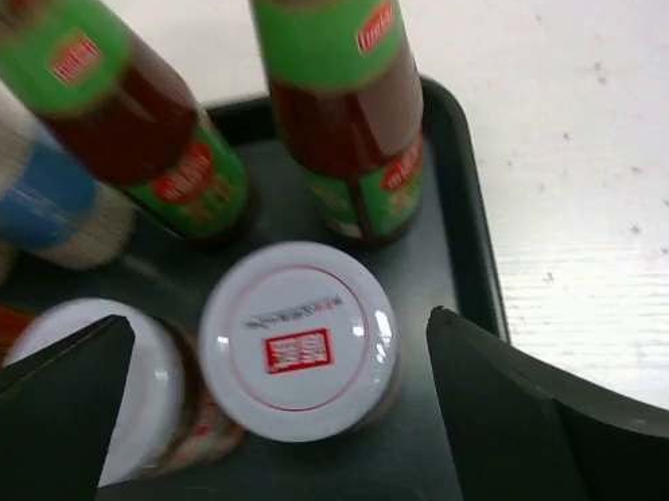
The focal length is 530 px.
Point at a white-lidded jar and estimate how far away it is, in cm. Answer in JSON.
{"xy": [298, 349], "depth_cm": 15.5}
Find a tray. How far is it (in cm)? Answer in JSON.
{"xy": [366, 500], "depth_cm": 23.3}
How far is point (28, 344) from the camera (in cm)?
15.5
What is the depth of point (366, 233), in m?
0.24
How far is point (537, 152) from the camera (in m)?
0.26
